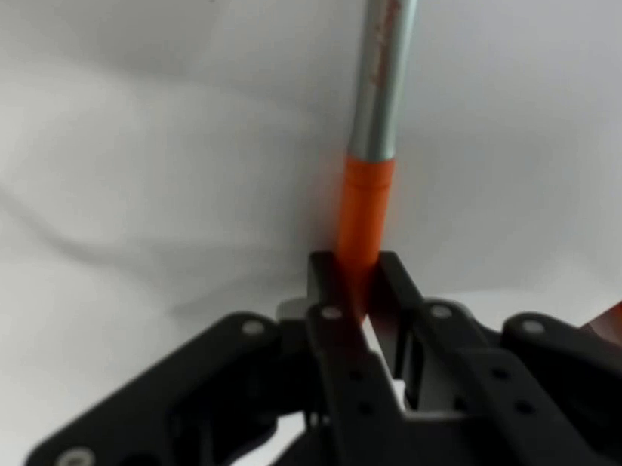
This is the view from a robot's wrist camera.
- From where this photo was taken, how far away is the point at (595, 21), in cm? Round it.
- 14 cm
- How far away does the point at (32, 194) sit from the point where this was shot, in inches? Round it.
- 6 in
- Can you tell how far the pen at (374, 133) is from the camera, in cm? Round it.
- 14 cm
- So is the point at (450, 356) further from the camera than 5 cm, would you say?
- Yes
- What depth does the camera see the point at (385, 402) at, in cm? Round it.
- 9 cm
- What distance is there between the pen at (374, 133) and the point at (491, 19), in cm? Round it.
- 4 cm
